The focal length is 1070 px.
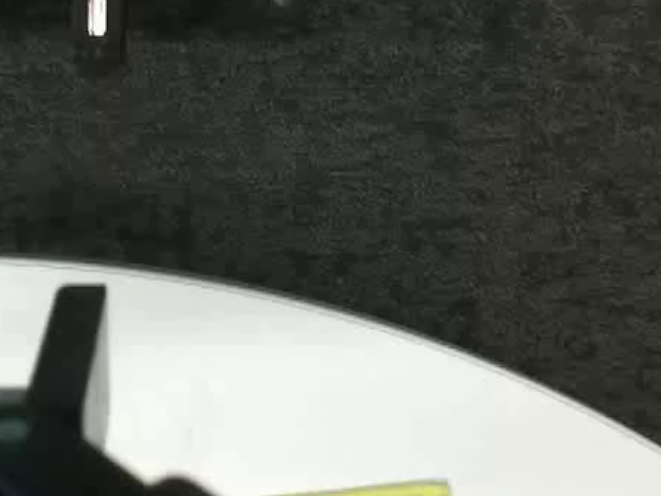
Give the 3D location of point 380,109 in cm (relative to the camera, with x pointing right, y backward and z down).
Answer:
(5.9, -129.2, -16.7)

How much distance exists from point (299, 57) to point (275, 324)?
2.654 feet

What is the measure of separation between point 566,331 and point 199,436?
0.954 metres

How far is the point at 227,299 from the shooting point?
1.604 ft

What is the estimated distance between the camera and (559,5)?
130.2cm

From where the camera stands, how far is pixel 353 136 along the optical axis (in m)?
1.293

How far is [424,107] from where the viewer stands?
1.301 meters

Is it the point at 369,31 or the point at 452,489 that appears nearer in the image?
the point at 452,489

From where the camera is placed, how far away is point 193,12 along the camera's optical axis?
1.226 m

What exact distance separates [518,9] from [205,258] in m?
0.476

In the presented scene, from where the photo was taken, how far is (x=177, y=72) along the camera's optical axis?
1.236m

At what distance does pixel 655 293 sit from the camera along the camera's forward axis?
4.575 ft

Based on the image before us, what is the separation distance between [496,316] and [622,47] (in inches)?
14.11

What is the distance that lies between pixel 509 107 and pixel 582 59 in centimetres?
10.4

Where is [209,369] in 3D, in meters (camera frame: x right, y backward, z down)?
(-0.056, -0.495, 0.056)

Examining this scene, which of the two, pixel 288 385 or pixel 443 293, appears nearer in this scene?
pixel 288 385

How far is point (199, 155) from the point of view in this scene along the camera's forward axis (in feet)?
4.140

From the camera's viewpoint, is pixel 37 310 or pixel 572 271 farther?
pixel 572 271

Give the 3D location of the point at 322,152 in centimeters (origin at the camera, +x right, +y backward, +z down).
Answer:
(-1.1, -129.1, -11.5)

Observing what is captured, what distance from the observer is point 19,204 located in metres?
1.228

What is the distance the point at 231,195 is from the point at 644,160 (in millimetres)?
504
